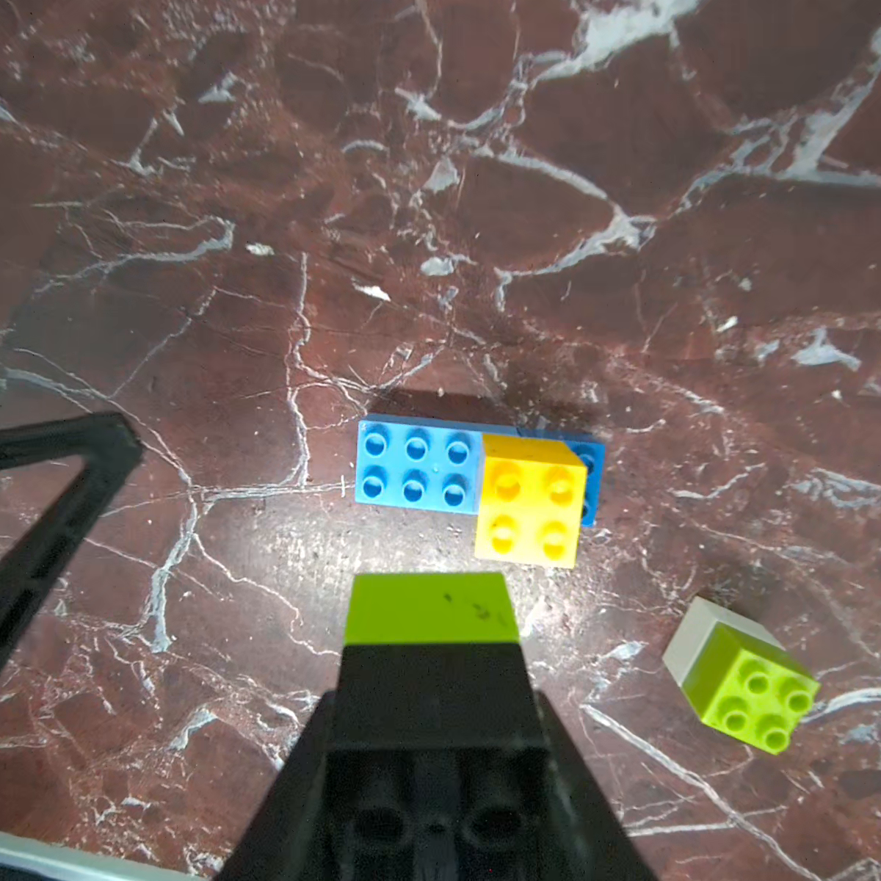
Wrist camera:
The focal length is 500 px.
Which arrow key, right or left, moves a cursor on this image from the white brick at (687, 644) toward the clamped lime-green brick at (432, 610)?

left

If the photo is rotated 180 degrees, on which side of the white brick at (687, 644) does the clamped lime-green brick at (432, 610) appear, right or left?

right

